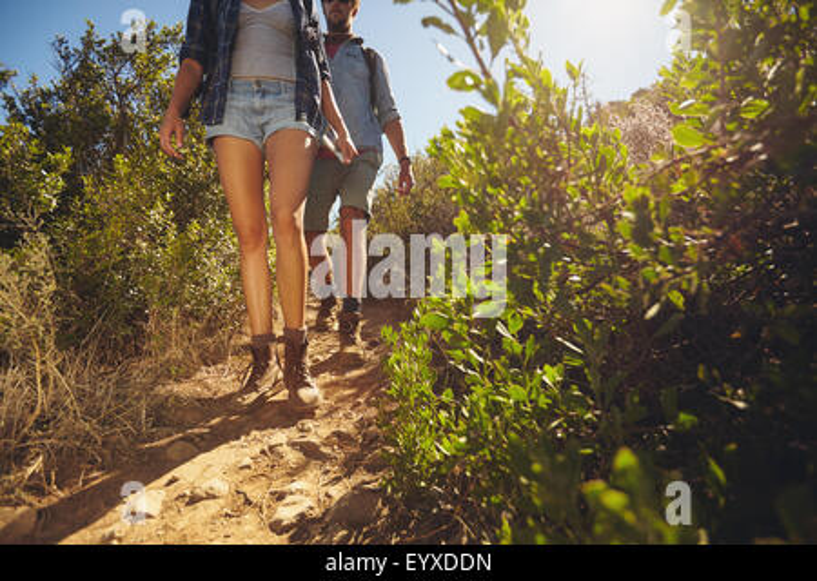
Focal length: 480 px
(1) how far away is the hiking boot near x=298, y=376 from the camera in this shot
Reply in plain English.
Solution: In camera coordinates, the hiking boot near x=298, y=376 has a depth of 1.73 metres.
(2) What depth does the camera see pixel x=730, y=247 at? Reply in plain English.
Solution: Relative to the camera, pixel x=730, y=247 sits at a depth of 0.91 metres.
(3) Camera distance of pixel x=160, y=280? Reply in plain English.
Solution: The camera's distance to pixel x=160, y=280 comes out to 1.83 metres.
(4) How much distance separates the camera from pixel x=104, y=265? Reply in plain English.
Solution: Pixel x=104, y=265 has a depth from the camera of 1.78 metres.
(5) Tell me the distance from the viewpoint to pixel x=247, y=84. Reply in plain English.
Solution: Along the camera's viewing axis, pixel x=247, y=84 is 1.74 metres out.
